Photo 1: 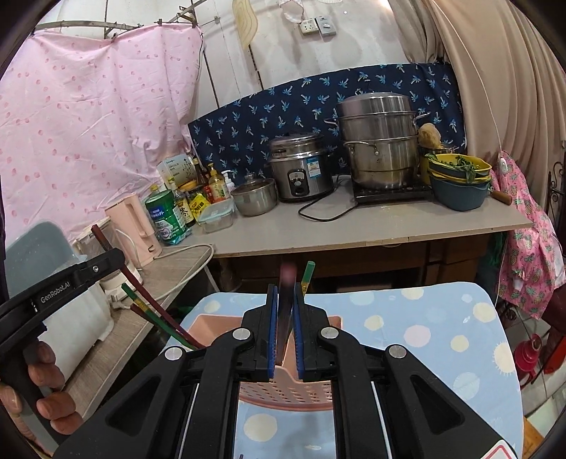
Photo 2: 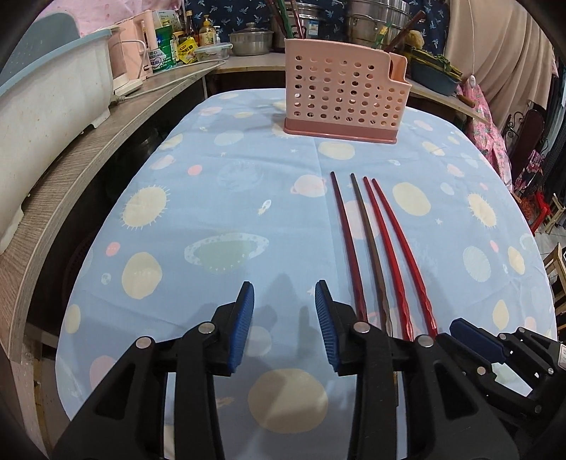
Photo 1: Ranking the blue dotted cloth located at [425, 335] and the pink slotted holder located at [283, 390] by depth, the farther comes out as the blue dotted cloth.
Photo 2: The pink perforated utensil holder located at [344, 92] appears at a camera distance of 9.6 in.
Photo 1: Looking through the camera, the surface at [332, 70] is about 33.5 in away.
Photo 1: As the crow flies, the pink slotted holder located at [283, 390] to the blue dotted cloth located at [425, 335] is 9.6 in.
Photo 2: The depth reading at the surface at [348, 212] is 8.3 in.
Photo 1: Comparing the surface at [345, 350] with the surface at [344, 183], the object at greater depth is the surface at [344, 183].
